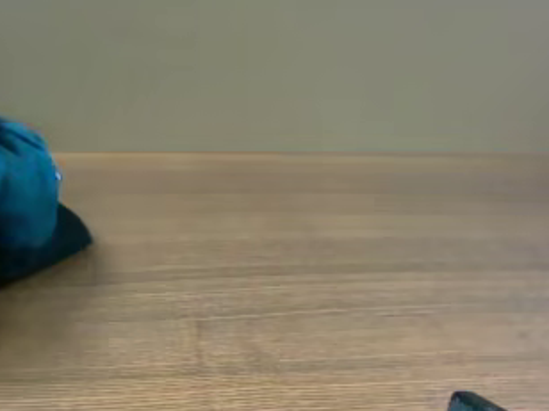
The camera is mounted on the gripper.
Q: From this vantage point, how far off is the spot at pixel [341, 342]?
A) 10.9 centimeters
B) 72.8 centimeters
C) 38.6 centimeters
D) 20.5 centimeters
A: C
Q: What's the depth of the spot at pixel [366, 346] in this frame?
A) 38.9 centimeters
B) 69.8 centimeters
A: A
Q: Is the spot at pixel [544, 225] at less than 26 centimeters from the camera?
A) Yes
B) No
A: B
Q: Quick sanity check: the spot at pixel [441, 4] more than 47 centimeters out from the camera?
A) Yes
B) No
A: A
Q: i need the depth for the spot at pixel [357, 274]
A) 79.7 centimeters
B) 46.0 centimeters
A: B
